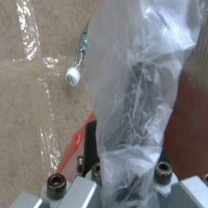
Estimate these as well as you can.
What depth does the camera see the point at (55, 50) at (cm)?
around 55.3cm

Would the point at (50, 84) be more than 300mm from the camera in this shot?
yes

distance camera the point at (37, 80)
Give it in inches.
around 19.9in

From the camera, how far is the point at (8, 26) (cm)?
around 52.7cm

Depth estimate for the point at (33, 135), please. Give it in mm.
around 458mm

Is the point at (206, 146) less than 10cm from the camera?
no

